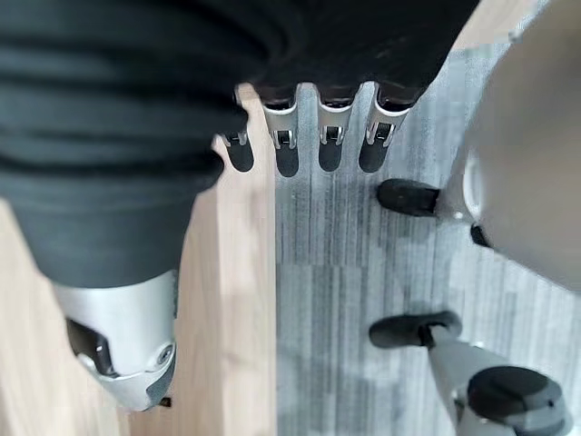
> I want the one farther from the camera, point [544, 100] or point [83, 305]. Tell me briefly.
It's point [544, 100].
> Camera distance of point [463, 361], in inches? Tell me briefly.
About 14.6 inches from the camera.
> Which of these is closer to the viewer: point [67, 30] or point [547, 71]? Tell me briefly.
The closer one is point [67, 30].
